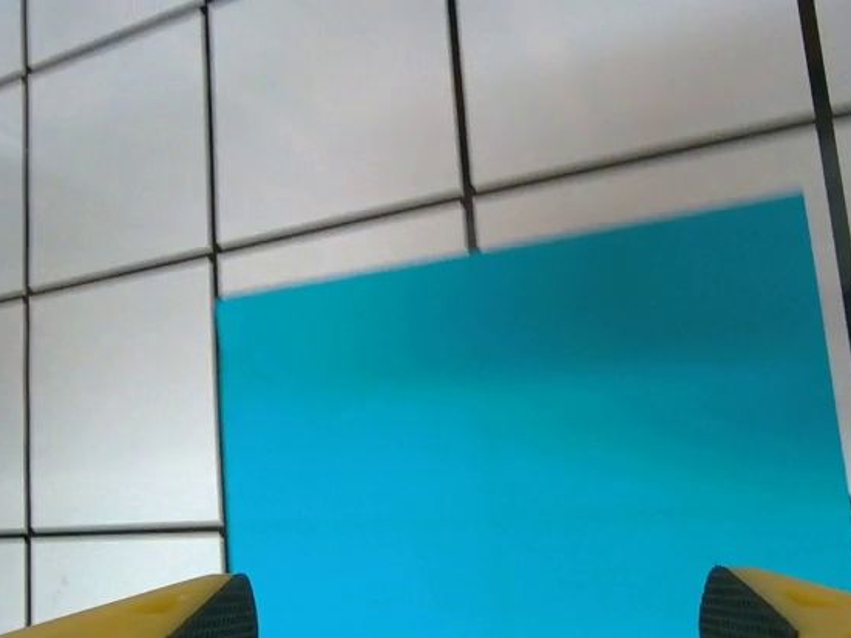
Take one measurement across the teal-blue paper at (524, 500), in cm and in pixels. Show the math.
Physical span ≈ 19.0 cm
Endpoints: (230, 543), (840, 456)
Span in pixels = sqrt((840 - 230)^2 + (543 - 456)^2) = 616 px
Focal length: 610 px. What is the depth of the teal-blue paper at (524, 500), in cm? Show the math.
Depth = focal length * physical span / span in pixels = 610 * 19.0 / 616 = 18.8 cm
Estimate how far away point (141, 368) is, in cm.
23.2
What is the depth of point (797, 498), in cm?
15.5
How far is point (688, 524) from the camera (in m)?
0.163
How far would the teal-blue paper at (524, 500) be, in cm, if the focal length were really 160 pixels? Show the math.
Depth = focal length * physical span / span in pixels = 160 * 19.0 / 616 = 4.9 cm
